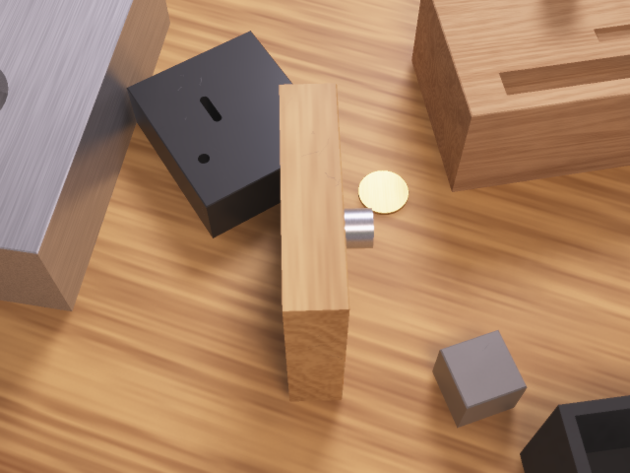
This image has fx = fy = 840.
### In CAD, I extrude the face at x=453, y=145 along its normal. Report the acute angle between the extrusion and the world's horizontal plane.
0°

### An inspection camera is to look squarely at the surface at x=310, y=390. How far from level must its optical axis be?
0°

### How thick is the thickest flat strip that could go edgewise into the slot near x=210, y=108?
0.5 cm

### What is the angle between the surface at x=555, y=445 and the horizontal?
90°

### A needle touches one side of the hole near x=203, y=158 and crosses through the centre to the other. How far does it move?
0.6 cm

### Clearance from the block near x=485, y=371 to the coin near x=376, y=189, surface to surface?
8.2 cm

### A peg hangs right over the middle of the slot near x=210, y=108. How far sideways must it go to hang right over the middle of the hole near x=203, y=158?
2.9 cm

